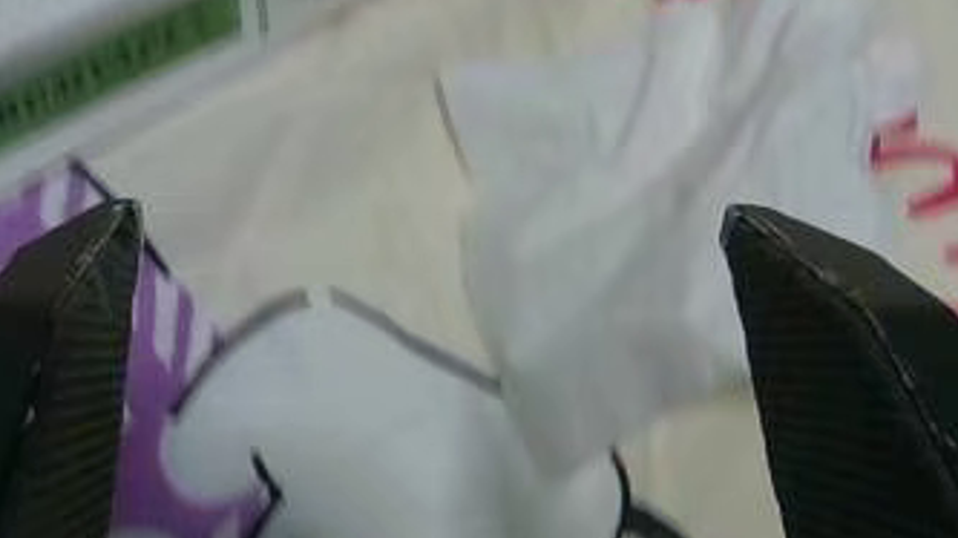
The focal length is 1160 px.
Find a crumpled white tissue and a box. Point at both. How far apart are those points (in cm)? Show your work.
Crumpled white tissue: pixel (660, 191), depth: about 23.2 cm
Box: pixel (84, 27), depth: about 21.4 cm
Offset across the image: about 11.6 cm
Depth offset = 23.2 - 21.4 = 1.8 cm
Distance = sqrt(offset across the image^2 + depth offset^2) = sqrt(11.6^2 + 1.8^2) = 11.7 cm
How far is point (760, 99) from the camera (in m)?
0.230
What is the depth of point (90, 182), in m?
0.223
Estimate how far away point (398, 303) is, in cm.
23.2
